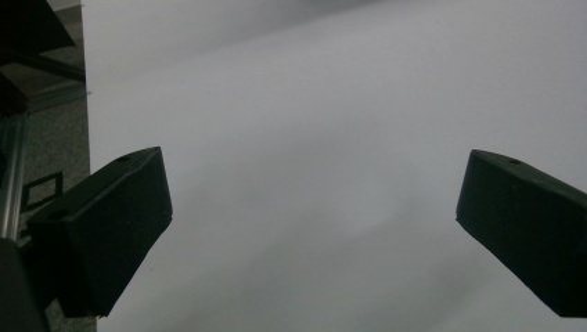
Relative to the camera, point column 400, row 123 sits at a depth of 17.1 centimeters.
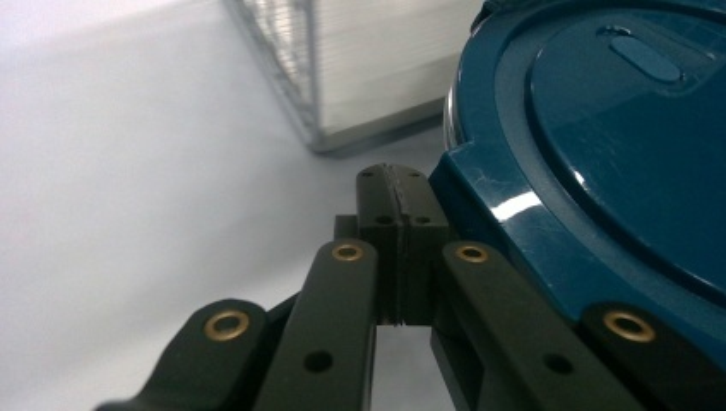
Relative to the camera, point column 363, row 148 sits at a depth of 17.5 centimeters.
